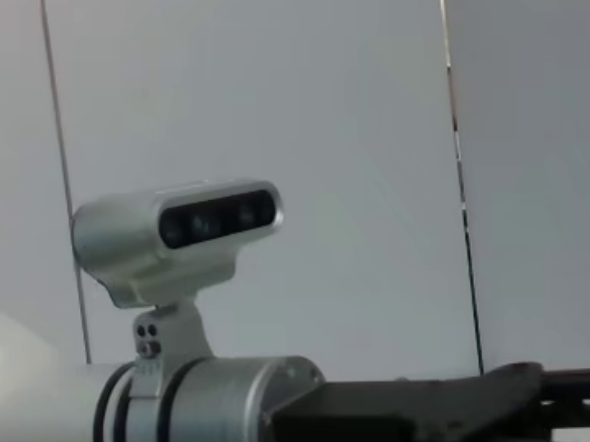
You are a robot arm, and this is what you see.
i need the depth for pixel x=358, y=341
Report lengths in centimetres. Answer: The camera is 98.2 cm from pixel x=358, y=341.
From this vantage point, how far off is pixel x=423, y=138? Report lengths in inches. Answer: The camera is 39.4 in from pixel x=423, y=138.
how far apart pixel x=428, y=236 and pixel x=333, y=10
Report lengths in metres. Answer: The distance is about 0.246 m.
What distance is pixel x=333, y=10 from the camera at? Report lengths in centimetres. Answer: I'd say 96.5 cm.
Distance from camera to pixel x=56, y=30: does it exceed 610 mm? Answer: Yep.
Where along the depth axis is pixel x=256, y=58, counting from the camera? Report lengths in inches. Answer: 36.9 in, roughly.
